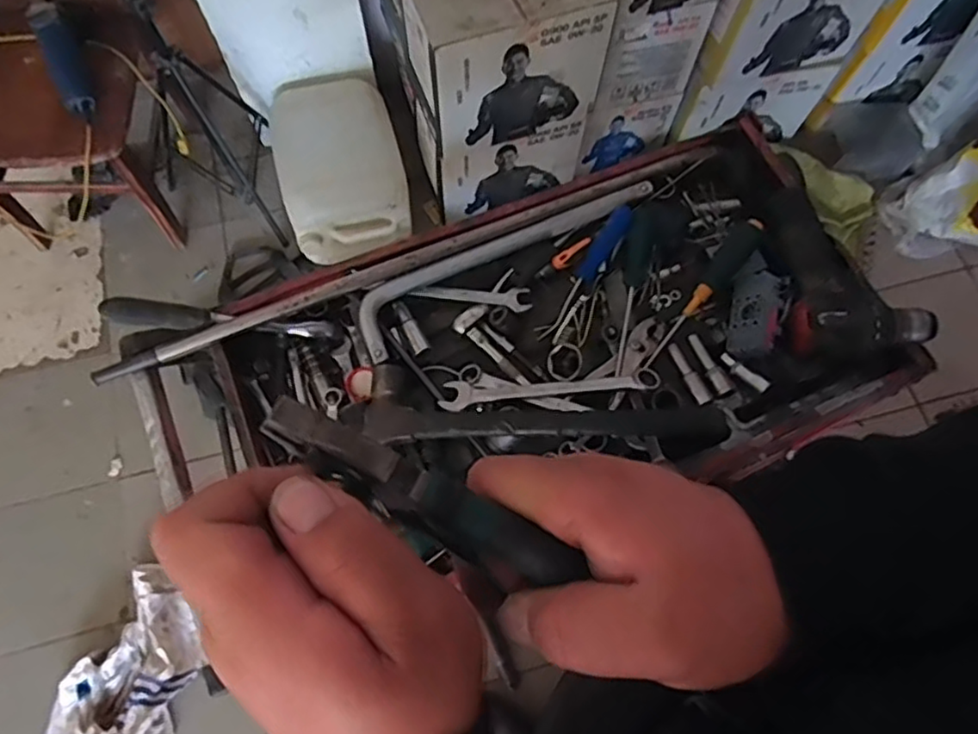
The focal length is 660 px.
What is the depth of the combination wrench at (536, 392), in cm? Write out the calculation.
Opposite edges: (438, 403), (658, 377)
Physical span parallel to the image plane ≈ 24.0 cm
Span in pixels = √((658 − 438)² + (403 − 377)²) = 222 px
Depth = focal length × physical span ÷ span in pixels = 660 × 24.0 ÷ 222 = 71.4 cm
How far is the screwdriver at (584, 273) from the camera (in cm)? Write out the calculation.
Opposite edges: (628, 206), (543, 337)
Physical span parallel to the image plane ≈ 18.3 cm
Span in pixels = √((628 − 543)² + (337 − 206)²) = 156 px
Depth = focal length × physical span ÷ span in pixels = 660 × 18.3 ÷ 156 = 77.4 cm
